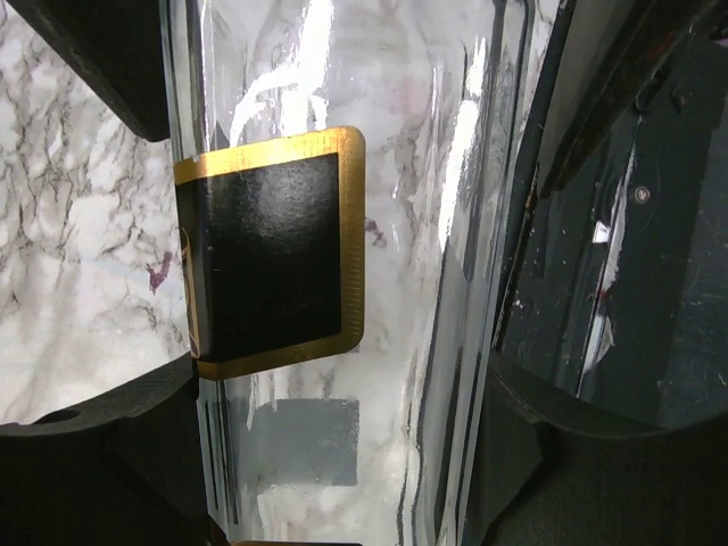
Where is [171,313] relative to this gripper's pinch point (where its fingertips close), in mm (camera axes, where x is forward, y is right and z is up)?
(138, -121, -4)

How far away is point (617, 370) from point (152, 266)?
1.074 feet

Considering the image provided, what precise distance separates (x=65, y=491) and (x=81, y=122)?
0.306 m

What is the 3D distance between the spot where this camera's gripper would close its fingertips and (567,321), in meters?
0.224

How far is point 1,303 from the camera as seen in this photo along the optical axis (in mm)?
277

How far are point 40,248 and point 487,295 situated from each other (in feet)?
0.995

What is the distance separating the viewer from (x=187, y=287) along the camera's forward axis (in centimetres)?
8.7

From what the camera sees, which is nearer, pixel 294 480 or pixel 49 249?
pixel 294 480

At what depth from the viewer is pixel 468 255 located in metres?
0.085

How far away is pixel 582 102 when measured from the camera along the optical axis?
2.87 inches

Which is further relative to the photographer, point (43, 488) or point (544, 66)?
point (544, 66)

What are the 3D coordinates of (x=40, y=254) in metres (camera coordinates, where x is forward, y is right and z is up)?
(0.281, -0.209, 0.016)

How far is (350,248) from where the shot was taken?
8.1 centimetres

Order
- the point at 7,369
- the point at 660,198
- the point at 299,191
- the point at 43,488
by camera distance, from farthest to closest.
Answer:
the point at 660,198, the point at 7,369, the point at 299,191, the point at 43,488

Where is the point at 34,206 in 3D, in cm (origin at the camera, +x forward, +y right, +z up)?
(28.3, -21.4, 4.6)

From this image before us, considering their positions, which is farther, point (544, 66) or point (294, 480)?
point (544, 66)

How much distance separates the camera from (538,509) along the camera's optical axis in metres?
0.068

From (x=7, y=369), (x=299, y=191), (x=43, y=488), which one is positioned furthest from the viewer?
(x=7, y=369)

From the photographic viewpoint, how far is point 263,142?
76 mm

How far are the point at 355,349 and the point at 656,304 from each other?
0.319 m

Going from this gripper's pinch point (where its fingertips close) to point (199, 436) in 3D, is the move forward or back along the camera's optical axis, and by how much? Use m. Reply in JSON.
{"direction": "back", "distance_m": 0.048}

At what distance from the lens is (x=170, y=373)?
100 mm

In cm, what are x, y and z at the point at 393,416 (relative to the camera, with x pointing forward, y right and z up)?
(9.0, 0.5, -2.8)

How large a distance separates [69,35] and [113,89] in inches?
0.46

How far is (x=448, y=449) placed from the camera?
0.309 ft

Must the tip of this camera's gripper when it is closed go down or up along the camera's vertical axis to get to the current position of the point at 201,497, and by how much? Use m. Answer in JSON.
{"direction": "down", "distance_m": 0.032}

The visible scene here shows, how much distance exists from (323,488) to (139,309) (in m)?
0.238
